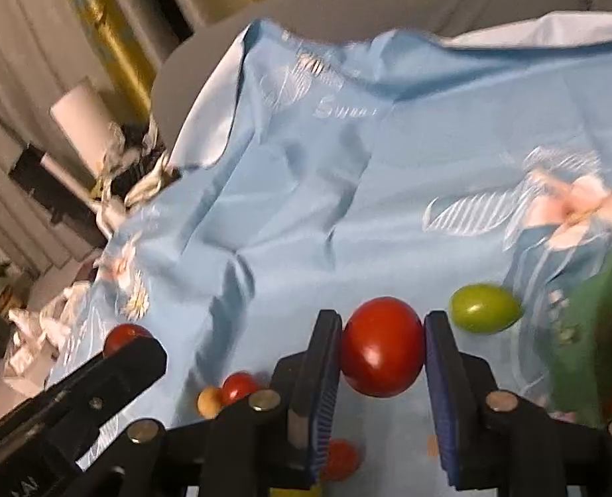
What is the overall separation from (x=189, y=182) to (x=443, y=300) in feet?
1.666

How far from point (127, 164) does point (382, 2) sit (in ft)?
1.819

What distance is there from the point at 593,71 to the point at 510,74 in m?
0.117

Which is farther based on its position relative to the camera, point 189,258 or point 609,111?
point 189,258

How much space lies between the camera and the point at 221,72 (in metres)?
0.596

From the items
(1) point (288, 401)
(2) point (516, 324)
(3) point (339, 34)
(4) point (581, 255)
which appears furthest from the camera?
(3) point (339, 34)

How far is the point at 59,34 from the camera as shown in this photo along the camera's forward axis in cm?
108.2

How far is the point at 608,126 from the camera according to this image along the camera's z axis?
29.4 cm

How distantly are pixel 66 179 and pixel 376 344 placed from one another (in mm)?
1506

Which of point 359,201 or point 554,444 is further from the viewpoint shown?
point 359,201

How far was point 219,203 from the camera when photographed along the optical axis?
21.68 inches

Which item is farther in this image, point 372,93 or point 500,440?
point 372,93

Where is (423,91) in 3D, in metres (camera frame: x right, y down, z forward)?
(0.154, -0.213, 0.507)

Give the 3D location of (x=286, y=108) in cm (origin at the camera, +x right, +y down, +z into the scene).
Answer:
(-3.4, -20.3, 57.3)

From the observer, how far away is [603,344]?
0.496 ft

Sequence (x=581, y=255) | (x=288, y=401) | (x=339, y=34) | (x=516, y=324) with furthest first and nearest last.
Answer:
(x=339, y=34)
(x=516, y=324)
(x=581, y=255)
(x=288, y=401)

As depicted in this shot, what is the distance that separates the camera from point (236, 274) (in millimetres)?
390

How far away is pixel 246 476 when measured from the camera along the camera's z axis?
6.3 cm

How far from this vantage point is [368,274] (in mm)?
334

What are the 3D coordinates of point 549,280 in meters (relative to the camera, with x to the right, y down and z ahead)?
(0.142, 0.021, 0.209)

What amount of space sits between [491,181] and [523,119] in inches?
4.16

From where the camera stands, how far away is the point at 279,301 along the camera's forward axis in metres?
0.368

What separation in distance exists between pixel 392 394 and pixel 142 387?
94mm
